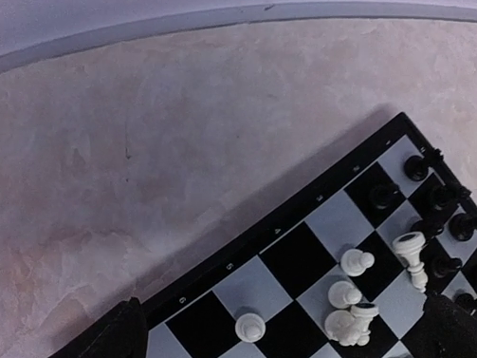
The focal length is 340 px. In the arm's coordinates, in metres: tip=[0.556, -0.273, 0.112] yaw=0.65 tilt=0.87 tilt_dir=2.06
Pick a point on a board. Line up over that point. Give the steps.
Board: at (275, 273)
Where the gripper would land: (253, 308)
Error right in the image ≈ 0.012 m
Error up in the image ≈ 0.020 m
Image right, in the arm's axes = (cos(yaw), sin(yaw)) = (cos(0.65), sin(0.65)) = (0.796, 0.605)
Image up, in the arm's axes = (-sin(yaw), cos(yaw)) = (-0.605, 0.796)
Move = error right × image right + error up × image up = 0.012 × (0.796, 0.605) + 0.020 × (-0.605, 0.796) = (-0.003, 0.023) m
Goal = tip + move = (0.556, -0.273) + (-0.003, 0.023) = (0.553, -0.250) m
Distance to move = √((-0.003)² + 0.023²) = 0.023 m
Already lined up (within 0.02 m)? 0.023 ≥ 0.02, so no
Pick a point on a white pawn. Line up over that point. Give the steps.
White pawn: at (356, 261)
Where the gripper would land: (253, 308)
Error right in the image ≈ 0.055 m
Error up in the image ≈ 0.024 m
Image right, in the arm's axes = (cos(yaw), sin(yaw)) = (cos(0.65), sin(0.65)) = (0.796, 0.605)
Image up, in the arm's axes = (-sin(yaw), cos(yaw)) = (-0.605, 0.796)
Move = error right × image right + error up × image up = 0.055 × (0.796, 0.605) + 0.024 × (-0.605, 0.796) = (0.029, 0.052) m
Goal = tip + move = (0.556, -0.273) + (0.029, 0.052) = (0.585, -0.221) m
Distance to move = √(0.029² + 0.052²) = 0.060 m
Already lined up (within 0.02 m)? 0.060 ≥ 0.02, so no
